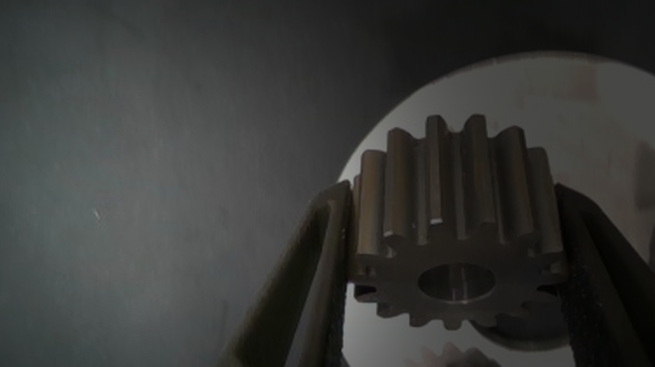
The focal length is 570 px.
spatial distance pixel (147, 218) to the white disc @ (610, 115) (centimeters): 15.0
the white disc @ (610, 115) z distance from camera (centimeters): 15.2
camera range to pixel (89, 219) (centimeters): 20.2
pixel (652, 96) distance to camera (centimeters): 14.8
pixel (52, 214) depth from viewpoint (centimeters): 20.5
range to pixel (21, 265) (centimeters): 21.3
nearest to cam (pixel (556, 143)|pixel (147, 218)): pixel (556, 143)
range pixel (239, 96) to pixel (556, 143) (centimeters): 9.6
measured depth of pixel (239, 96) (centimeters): 18.1
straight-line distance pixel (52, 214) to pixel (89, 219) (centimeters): 1.3
